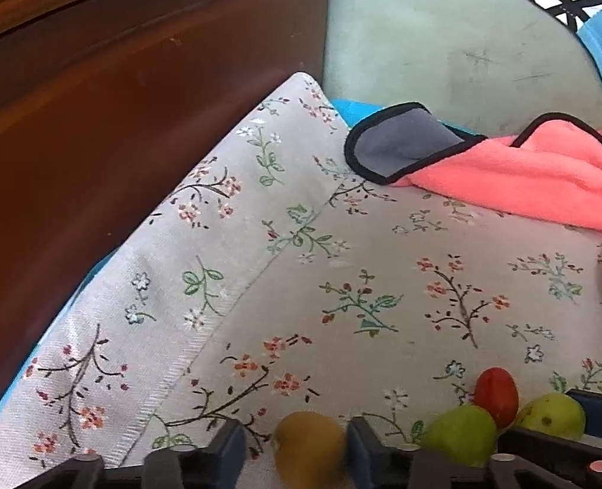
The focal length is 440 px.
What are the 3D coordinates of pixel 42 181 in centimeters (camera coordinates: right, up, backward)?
(-10.1, 2.9, -15.2)

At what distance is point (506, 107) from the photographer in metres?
0.367

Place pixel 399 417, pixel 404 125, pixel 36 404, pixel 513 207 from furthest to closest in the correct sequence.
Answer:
pixel 404 125 → pixel 513 207 → pixel 399 417 → pixel 36 404

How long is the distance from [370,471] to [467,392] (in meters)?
0.098

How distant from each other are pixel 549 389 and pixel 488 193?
145 millimetres

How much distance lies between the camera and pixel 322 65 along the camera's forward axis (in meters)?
0.400

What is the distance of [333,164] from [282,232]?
85mm

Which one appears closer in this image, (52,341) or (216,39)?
(52,341)

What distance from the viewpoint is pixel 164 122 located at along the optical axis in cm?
21.4

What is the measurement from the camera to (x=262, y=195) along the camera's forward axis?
0.814 feet

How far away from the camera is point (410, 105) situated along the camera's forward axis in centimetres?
30.6

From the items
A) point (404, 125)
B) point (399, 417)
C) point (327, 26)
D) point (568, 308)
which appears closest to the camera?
point (399, 417)

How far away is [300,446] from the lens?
13.9cm

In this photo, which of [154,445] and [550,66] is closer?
[154,445]

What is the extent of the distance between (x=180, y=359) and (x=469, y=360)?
133mm

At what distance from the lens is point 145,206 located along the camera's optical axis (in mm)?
219

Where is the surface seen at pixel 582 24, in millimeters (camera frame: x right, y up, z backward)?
(233, 200, -285)

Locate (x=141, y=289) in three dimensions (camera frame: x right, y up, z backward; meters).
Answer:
(-0.072, -0.019, -0.189)

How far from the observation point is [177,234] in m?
0.209

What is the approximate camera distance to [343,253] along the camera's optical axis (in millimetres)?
244

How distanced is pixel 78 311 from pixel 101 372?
2.8 cm

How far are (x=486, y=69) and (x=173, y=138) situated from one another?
0.946ft

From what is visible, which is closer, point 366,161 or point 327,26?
point 366,161
